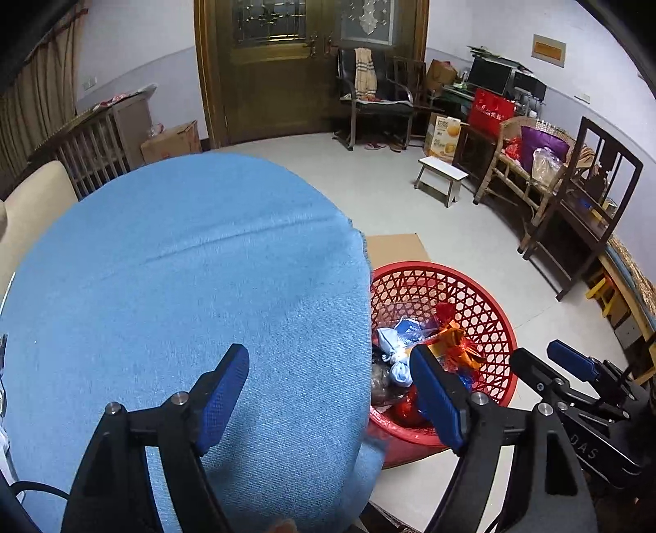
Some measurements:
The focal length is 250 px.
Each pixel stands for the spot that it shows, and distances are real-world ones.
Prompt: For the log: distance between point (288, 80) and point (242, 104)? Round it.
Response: roughly 50 centimetres

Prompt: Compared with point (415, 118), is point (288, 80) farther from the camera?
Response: no

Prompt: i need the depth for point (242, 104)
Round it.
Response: roughly 190 centimetres

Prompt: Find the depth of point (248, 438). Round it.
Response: roughly 15 centimetres

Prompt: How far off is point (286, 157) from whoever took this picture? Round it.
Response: roughly 190 centimetres

